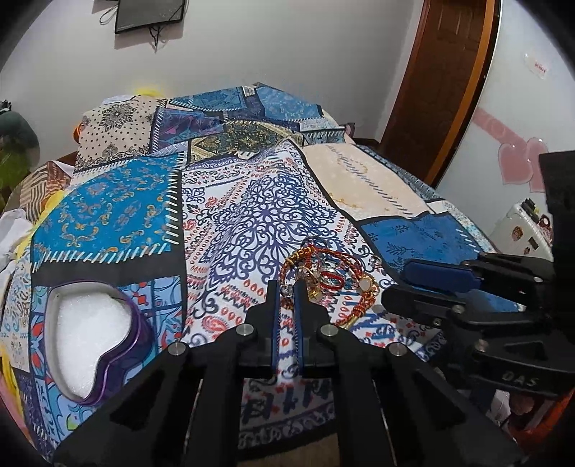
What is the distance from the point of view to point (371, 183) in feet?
0.992

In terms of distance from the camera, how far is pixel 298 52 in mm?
1130

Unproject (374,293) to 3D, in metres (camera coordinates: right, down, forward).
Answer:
(0.060, 0.043, 0.142)

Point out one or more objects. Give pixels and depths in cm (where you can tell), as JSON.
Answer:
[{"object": "wooden door", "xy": [438, 79], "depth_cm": 115.4}, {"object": "white case", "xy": [524, 230]}, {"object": "heart-shaped purple box", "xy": [97, 345]}, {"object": "patterned bedspread", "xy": [230, 208], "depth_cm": 21.8}]

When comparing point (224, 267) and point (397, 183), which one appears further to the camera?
point (397, 183)

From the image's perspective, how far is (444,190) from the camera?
1019 millimetres

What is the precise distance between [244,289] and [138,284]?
0.107 meters

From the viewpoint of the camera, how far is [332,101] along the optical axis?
1.553 meters

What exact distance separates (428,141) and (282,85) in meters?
1.243

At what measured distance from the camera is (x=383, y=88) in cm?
159.7

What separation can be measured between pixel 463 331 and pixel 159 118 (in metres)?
0.649

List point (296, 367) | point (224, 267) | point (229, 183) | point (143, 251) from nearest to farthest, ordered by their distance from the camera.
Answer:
point (296, 367) < point (224, 267) < point (143, 251) < point (229, 183)

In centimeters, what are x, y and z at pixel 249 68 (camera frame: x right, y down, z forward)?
(-24.8, -103.7, 110.5)

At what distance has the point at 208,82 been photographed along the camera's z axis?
106.9 cm

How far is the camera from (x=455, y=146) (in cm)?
87.1

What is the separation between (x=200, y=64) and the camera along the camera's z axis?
3.128 ft

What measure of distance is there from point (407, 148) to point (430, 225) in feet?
6.163

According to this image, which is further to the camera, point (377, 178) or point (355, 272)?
point (377, 178)
